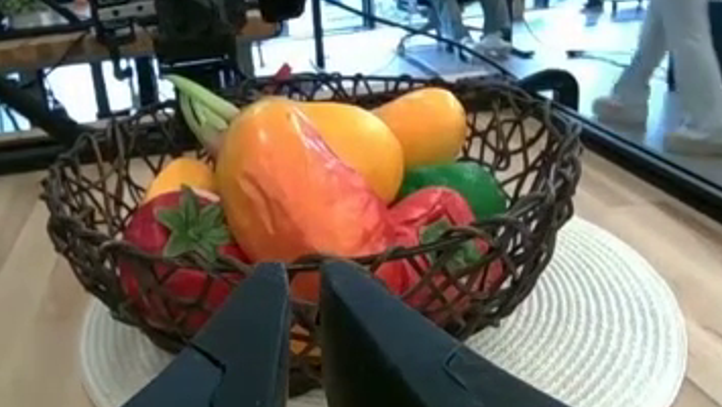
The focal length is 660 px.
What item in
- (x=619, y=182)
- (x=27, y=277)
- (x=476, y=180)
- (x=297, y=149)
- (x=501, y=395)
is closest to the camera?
(x=501, y=395)

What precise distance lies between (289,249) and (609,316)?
22.3cm

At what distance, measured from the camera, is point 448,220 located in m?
0.340

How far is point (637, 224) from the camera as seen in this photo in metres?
0.531

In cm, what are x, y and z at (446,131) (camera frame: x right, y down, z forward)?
(5.2, -4.6, 43.4)

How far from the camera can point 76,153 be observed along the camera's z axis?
384 mm

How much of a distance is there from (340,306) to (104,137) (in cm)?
37.7

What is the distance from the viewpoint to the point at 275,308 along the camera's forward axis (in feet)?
0.281

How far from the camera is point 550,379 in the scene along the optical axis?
1.215ft

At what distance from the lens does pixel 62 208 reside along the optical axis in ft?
1.084

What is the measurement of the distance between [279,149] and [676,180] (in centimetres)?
40.2

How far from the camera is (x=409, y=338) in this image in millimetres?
79

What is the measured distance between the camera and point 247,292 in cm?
8.9

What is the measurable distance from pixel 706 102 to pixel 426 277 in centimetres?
311.0

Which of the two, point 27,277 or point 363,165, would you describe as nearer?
point 363,165

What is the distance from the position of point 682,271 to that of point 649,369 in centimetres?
11.2

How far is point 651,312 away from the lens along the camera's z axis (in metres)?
0.425

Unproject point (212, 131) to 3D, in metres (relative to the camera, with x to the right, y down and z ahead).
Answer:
(-0.102, -0.049, 0.443)

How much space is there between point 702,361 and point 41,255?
46.6cm

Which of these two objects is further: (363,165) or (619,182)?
(619,182)

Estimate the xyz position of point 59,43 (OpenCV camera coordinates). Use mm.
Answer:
(-752, -400, 1550)

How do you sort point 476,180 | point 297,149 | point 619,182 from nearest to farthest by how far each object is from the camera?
point 297,149 → point 476,180 → point 619,182

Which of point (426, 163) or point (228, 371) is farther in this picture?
point (426, 163)
